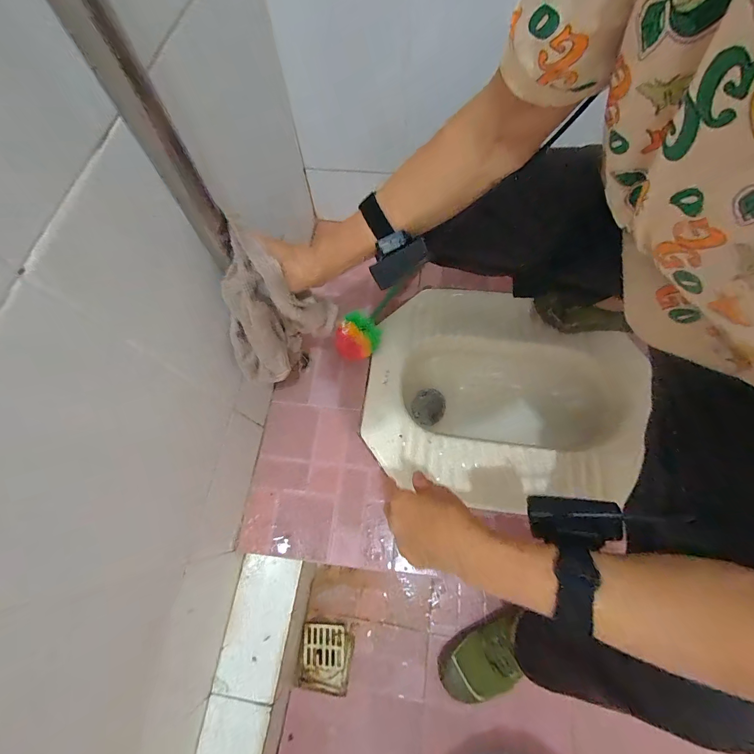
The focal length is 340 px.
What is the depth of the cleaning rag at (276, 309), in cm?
42.7
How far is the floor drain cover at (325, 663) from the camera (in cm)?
64.0
